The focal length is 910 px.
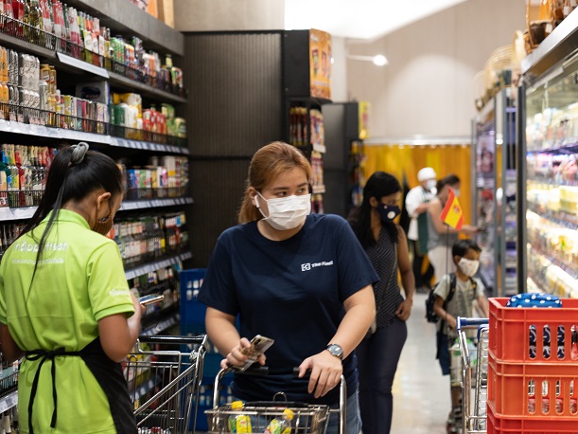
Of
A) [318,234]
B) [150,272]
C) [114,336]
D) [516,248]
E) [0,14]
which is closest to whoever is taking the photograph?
[114,336]

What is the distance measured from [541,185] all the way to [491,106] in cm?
243

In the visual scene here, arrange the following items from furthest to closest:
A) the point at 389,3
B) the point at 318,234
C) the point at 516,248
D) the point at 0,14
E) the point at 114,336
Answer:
the point at 389,3, the point at 516,248, the point at 0,14, the point at 318,234, the point at 114,336

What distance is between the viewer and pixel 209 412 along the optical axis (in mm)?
2469

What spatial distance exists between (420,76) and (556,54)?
1247 centimetres

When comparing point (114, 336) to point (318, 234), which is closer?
point (114, 336)

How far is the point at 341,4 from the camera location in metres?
14.0

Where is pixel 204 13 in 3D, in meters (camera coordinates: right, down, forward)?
(-0.75, -1.81, 8.09)

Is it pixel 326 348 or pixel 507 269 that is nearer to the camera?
pixel 326 348

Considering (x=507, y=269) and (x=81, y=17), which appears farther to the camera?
(x=507, y=269)

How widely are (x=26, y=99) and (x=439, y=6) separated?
13254 millimetres

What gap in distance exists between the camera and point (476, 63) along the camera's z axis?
17.6m

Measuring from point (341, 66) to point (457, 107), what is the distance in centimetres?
257

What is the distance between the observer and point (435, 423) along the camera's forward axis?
673cm

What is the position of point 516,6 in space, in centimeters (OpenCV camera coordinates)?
(437, -404, 1746)

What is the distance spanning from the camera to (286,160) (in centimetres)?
299

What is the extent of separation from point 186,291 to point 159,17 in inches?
109

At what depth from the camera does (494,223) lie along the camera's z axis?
871cm

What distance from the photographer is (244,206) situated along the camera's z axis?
10.4ft

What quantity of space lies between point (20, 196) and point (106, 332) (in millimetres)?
2029

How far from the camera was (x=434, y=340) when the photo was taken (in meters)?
10.4

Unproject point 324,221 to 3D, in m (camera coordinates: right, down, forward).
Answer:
(0.12, 0.01, 3.06)

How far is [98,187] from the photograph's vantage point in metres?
2.70
